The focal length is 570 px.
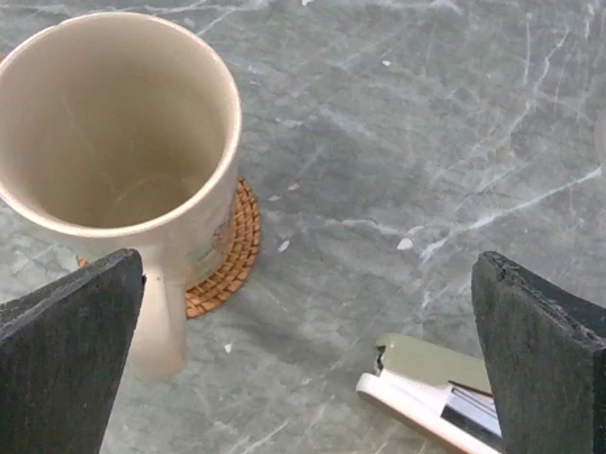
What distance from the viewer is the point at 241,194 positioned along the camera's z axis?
35.2 centimetres

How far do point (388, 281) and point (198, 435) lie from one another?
0.447 ft

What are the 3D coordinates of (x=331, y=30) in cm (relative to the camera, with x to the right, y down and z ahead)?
(2.1, -14.2, 40.1)

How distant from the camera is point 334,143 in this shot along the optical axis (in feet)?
1.220

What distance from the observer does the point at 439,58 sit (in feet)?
1.315

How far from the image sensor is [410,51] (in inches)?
15.77

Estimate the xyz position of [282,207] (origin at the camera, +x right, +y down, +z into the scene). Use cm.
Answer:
(-1.3, -1.3, 35.5)

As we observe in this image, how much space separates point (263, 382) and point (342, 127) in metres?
0.169

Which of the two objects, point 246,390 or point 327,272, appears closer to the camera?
point 246,390

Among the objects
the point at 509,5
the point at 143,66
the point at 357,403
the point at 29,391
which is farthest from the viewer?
the point at 509,5

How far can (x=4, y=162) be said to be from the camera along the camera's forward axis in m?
0.206

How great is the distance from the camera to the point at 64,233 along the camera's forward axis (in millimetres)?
190

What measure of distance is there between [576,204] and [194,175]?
25.0 centimetres

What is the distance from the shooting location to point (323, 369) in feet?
1.068

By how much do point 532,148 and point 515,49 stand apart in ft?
0.272

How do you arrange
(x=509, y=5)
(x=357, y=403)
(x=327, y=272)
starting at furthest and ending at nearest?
1. (x=509, y=5)
2. (x=327, y=272)
3. (x=357, y=403)

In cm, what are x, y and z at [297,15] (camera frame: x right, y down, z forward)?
(-0.4, -15.4, 40.3)

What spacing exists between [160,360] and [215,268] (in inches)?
4.75

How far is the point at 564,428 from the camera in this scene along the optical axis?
9.1 centimetres

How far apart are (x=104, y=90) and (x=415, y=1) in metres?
0.264

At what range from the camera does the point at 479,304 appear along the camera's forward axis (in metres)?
0.140

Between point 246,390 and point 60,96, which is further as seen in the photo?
point 246,390
